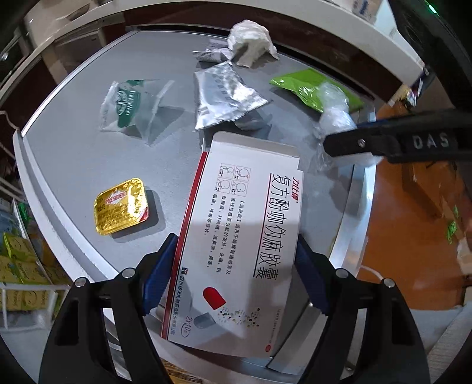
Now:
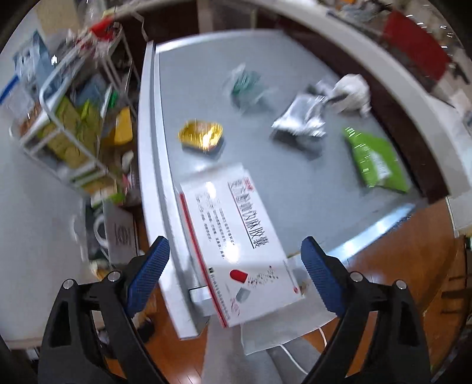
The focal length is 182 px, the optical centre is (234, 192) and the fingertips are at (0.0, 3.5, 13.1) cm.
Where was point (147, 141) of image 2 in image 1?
[62, 249]
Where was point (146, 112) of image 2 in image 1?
[41, 216]
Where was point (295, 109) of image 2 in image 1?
[209, 92]
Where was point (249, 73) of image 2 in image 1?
[128, 87]
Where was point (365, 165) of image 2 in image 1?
[318, 104]
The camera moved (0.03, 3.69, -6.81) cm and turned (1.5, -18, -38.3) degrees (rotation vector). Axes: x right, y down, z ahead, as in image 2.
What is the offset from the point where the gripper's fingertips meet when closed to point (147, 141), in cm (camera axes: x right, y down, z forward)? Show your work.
Same point in image 1: (62, 249)
Lens distortion: too large to triangulate
Depth by eye ~ 18.9 cm
Right of the camera ~ -10.2 cm
Down from the camera ~ -6.0 cm
Offset = (right, down, depth) - fingertips = (-10.2, -6.0, 18.9) - (0.0, 3.5, 13.1) = (-10.2, -9.5, 5.8) cm
Between the fingers? no
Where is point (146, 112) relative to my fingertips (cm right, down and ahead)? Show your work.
Same point in image 1: (41, 216)
Lens distortion: too large to triangulate
Depth by eye ~ 20.6 cm
Right of the camera ~ -11.9 cm
Down from the camera ~ -10.7 cm
Offset = (right, down, depth) - fingertips = (-11.9, -10.7, 20.6) - (0.0, 3.5, 13.1) = (-11.9, -14.2, 7.5) cm
Between the fingers? no
